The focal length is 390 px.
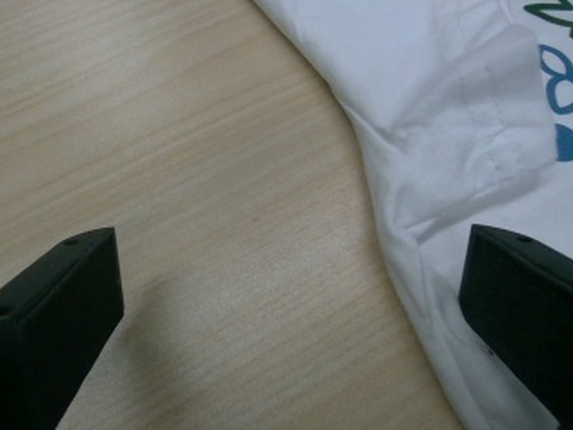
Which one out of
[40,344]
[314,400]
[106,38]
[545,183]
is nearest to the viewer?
[40,344]

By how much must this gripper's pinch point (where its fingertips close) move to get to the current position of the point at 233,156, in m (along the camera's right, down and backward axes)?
(-0.019, -0.027, -0.013)

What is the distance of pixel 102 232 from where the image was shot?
81 millimetres

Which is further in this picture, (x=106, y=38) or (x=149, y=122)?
(x=106, y=38)

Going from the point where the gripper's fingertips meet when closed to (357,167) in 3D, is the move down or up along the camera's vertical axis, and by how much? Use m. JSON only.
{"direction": "up", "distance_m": 0.023}

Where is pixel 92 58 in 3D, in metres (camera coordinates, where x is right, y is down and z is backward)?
(-0.077, -0.062, -0.149)

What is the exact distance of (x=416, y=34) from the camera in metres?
0.141

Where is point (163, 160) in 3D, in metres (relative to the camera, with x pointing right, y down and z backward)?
(-0.041, -0.018, -0.126)

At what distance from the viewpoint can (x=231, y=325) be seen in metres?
0.102

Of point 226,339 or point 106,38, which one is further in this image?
point 106,38

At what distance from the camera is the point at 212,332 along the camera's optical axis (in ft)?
0.332

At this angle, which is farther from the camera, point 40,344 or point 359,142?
point 359,142

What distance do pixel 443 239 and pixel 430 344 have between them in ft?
0.092

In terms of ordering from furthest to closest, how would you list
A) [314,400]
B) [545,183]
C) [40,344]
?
[545,183]
[314,400]
[40,344]

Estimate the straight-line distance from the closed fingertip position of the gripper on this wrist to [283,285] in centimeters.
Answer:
1.4

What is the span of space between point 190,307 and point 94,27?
0.423 feet

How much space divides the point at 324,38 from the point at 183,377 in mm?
120

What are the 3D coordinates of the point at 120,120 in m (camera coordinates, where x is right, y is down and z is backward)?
(-0.059, -0.033, -0.134)

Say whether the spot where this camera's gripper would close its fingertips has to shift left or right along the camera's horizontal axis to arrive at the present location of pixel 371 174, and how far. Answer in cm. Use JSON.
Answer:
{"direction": "right", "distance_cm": 2.3}

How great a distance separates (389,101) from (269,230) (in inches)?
2.20

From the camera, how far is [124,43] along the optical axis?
0.501 feet

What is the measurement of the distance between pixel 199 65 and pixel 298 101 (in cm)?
4.2

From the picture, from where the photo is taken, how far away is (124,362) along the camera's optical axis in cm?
9.7

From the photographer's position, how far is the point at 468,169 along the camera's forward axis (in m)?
0.112

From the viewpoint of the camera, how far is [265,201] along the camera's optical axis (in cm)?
12.0

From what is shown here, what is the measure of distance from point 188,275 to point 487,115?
3.94 inches

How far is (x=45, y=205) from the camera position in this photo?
118mm
